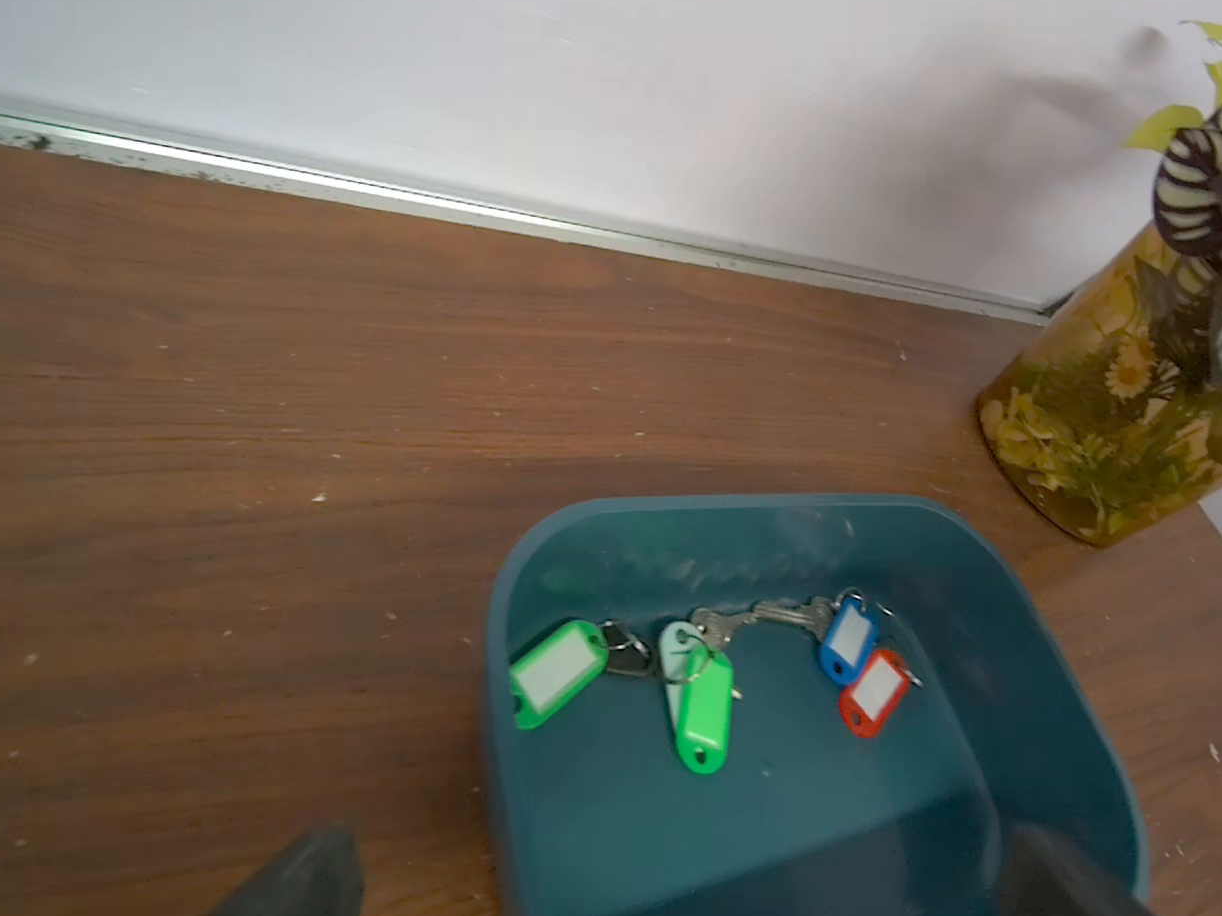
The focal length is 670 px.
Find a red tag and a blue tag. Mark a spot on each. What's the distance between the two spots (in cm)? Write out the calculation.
Red tag: at (874, 695), depth ≈ 31.3 cm
Blue tag: at (854, 632), depth ≈ 32.5 cm
Gap across the image ≈ 2.5 cm
Depth gap = 32.5 - 31.3 = 1.2 cm
Distance = √(gap across the image² + depth gap²) = √(2.5² + 1.2²) = 2.8 cm
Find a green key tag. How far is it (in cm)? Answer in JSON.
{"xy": [707, 691], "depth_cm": 27.4}
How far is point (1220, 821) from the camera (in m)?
0.39
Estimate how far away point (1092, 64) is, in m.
0.47
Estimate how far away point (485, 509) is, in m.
0.29
